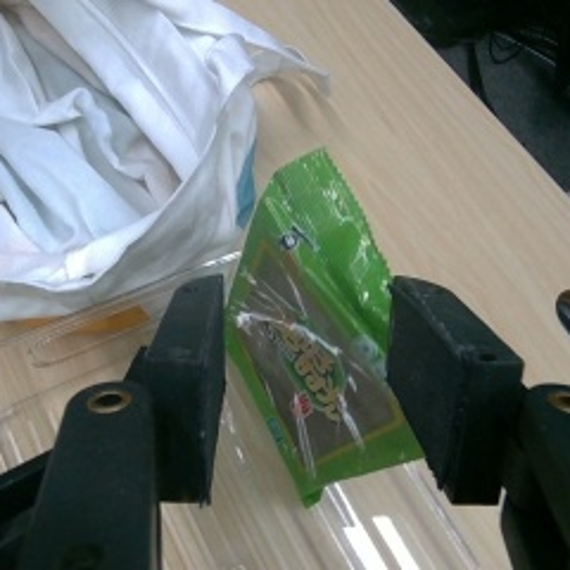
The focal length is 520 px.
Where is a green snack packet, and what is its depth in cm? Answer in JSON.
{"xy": [307, 312], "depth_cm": 18.8}
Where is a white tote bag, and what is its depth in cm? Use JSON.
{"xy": [5, 141], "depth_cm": 30.4}
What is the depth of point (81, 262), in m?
0.231
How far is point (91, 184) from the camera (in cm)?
31.9
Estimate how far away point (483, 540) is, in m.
0.289
